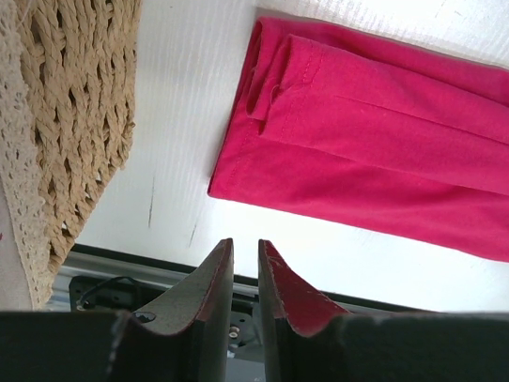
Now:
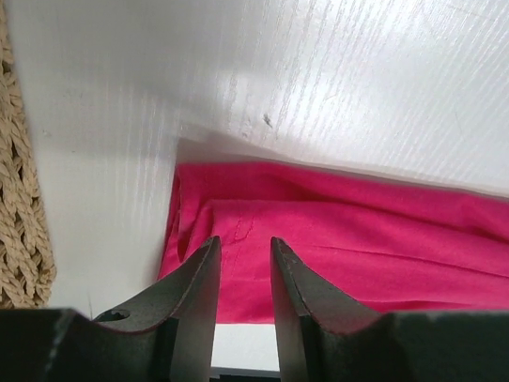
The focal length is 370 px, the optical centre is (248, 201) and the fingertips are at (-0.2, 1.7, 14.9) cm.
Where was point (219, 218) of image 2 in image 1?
[295, 49]
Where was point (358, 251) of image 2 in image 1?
[405, 113]
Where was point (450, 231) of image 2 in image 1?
[488, 101]
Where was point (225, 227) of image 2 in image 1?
[298, 63]
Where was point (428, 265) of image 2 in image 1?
[467, 136]
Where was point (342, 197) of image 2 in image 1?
[393, 60]
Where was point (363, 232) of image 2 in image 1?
[411, 94]
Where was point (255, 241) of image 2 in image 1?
[318, 92]
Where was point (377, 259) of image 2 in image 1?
[421, 126]
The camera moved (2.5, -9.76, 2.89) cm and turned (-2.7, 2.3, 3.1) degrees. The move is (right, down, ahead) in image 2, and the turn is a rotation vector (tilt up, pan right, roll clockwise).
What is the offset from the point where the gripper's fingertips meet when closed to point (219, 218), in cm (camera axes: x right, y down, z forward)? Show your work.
Same point in image 1: (295, 49)
Lens distortion: small
Without the rotation = (295, 49) rotated by (2.7, -2.3, -3.1) degrees = (272, 27)
Parallax in y = 27 - 218 = -191 px
Pixels from centre = 27 - 201 = -174 px
Depth = (focal length * move down - pixels from centre * move ahead) / parallax = (370 * (-9.76) - (-174) * 2.89) / (-191) = (-3611.2 - (-502.86)) / (-191) = -3108.34 / (-191) = 16.3 cm
Right of the camera = (x - centre x) * depth / focal length = (219 - 248) * 16.3 / 370 = -1.3 cm
Down from the camera = (y - centre y) * depth / focal length = (218 - 201) * 16.3 / 370 = 0.7 cm
From the fingertips = (right, down, depth) - fingertips = (-1.3, 0.7, 16.3) - (-0.2, 1.7, 14.9) = (-1.1, -1.0, 1.4) cm
Between the fingers? no
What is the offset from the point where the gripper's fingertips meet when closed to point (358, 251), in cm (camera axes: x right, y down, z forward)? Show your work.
Same point in image 1: (405, 113)
Lens distortion: small
Without the rotation = (405, 113) rotated by (2.7, -2.3, -3.1) degrees = (384, 88)
Parallax in y = 88 - 251 = -163 px
Pixels from centre = 88 - 201 = -113 px
Depth = (focal length * move down - pixels from centre * move ahead) / parallax = (370 * (-9.76) - (-113) * 2.89) / (-163) = (-3611.2 - (-326.57)) / (-163) = -3284.63 / (-163) = 20.2 cm
Right of the camera = (x - centre x) * depth / focal length = (358 - 248) * 20.2 / 370 = 6.0 cm
Down from the camera = (y - centre y) * depth / focal length = (251 - 201) * 20.2 / 370 = 2.7 cm
From the fingertips = (right, down, depth) - fingertips = (6.0, 2.7, 20.2) - (-0.2, 1.7, 14.9) = (6.2, 1.0, 5.3) cm
Between the fingers? no
